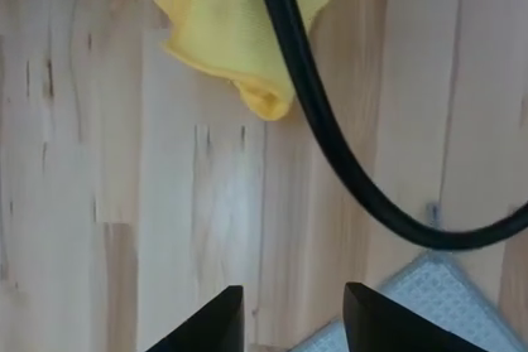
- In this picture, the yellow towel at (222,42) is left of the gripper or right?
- left
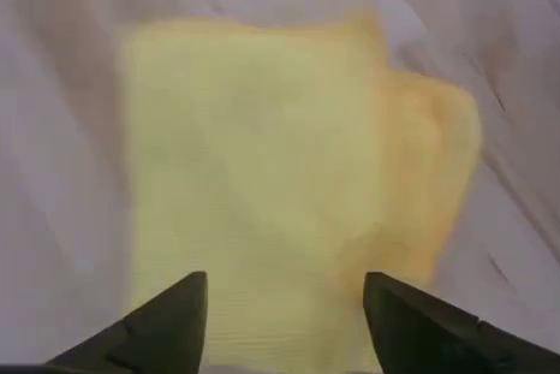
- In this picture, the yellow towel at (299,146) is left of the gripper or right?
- right
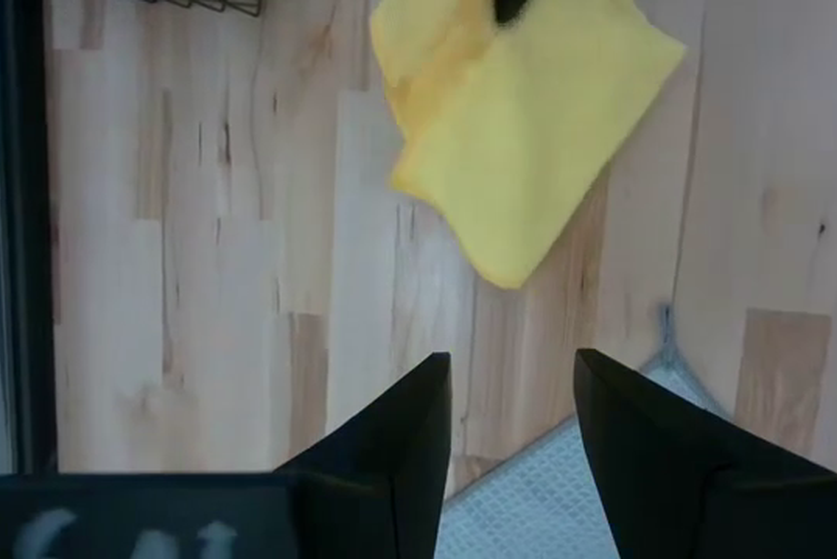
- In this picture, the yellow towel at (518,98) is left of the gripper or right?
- right
